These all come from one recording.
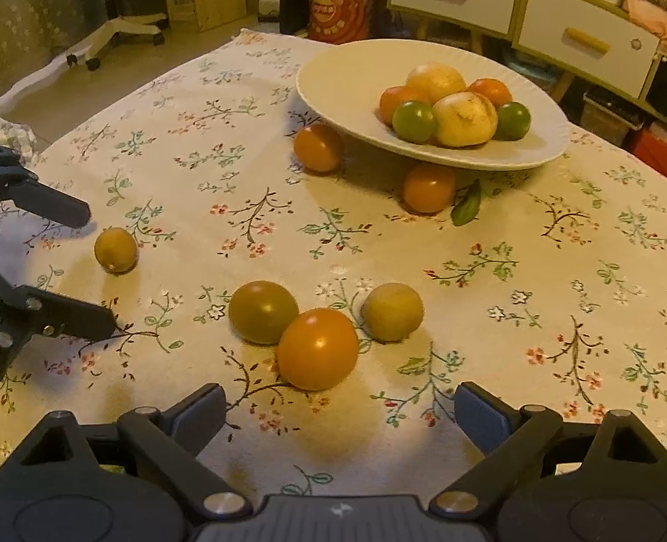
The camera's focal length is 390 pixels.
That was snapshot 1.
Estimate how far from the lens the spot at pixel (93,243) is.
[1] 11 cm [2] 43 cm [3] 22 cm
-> [3] 22 cm
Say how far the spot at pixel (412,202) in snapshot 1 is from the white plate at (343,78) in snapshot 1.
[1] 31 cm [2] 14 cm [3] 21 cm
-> [2] 14 cm
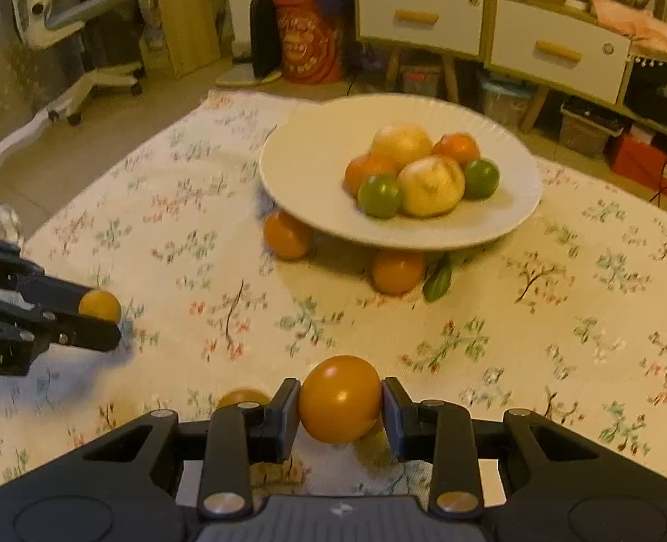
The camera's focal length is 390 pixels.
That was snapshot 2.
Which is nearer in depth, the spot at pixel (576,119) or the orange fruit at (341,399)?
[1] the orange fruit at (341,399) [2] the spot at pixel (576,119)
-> [1] the orange fruit at (341,399)
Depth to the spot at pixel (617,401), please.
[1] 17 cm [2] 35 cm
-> [1] 17 cm
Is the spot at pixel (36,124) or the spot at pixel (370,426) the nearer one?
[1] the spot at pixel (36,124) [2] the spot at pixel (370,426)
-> [2] the spot at pixel (370,426)
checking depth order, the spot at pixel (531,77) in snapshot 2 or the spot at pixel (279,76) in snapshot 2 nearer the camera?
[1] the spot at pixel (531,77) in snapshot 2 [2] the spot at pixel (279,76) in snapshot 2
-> [1] the spot at pixel (531,77) in snapshot 2
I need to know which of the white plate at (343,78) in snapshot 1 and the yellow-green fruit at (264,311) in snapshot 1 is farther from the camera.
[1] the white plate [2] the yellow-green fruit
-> [1] the white plate
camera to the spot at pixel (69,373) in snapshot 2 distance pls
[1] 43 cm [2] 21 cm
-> [2] 21 cm
